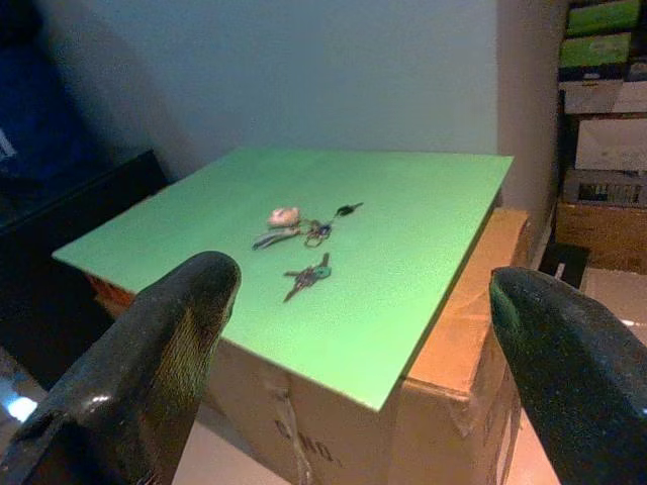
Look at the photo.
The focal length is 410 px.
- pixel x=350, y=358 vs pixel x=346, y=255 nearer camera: Pixel x=350, y=358.
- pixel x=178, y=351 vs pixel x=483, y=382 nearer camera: Pixel x=178, y=351.
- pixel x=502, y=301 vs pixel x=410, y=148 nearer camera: Pixel x=502, y=301.
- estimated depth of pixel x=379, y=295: 0.419 metres.
